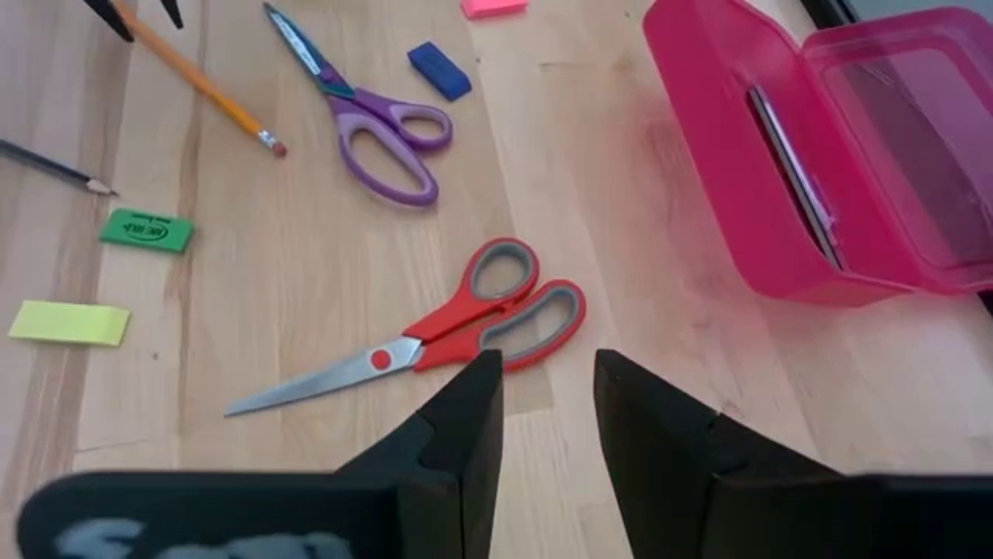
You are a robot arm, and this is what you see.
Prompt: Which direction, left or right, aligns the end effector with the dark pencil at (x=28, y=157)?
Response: Left

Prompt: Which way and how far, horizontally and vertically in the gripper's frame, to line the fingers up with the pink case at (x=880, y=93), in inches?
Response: Right 11.1 inches, then up 2.3 inches

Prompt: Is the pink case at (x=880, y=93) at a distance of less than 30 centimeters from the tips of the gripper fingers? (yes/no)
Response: No

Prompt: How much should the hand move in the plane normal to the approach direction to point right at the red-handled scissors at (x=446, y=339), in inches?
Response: Left 1.5 inches, then down 2.6 inches

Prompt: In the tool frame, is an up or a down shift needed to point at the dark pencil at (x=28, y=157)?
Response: Up

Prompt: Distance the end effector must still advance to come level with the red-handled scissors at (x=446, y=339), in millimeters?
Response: ~146 millimeters

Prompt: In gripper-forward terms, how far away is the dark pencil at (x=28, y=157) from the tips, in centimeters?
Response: ~20.3 centimeters

